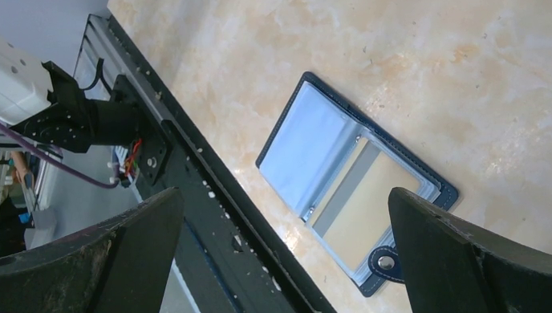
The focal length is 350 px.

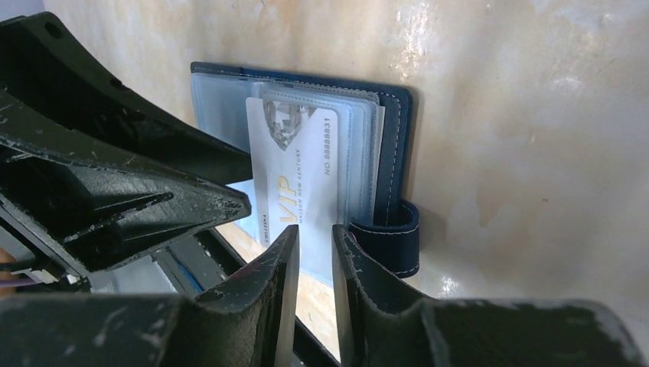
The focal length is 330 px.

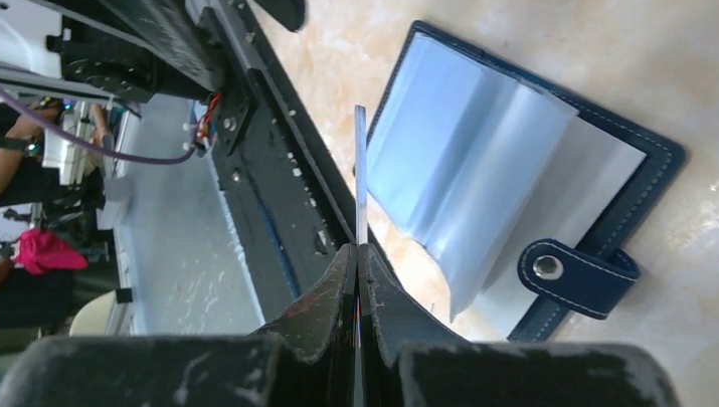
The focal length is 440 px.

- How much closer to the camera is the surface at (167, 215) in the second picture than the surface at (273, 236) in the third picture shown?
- 218 mm.
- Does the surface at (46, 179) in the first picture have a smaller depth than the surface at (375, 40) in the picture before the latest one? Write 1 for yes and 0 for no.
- 0
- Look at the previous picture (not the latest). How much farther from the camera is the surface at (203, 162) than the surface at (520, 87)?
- 85 mm.
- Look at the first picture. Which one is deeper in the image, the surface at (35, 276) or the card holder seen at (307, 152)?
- The card holder seen at (307, 152).
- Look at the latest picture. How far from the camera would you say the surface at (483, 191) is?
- 193 mm.
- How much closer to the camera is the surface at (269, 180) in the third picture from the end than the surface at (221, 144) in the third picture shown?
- 136 mm.
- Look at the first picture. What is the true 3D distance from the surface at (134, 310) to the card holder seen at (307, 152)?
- 199 mm.
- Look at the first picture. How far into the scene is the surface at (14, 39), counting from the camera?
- 634 mm.
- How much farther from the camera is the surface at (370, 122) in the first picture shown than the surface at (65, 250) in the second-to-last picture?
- 110 mm.
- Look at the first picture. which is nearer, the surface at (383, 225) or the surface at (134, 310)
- The surface at (134, 310).
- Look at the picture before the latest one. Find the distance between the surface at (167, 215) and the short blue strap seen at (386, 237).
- 103 mm.
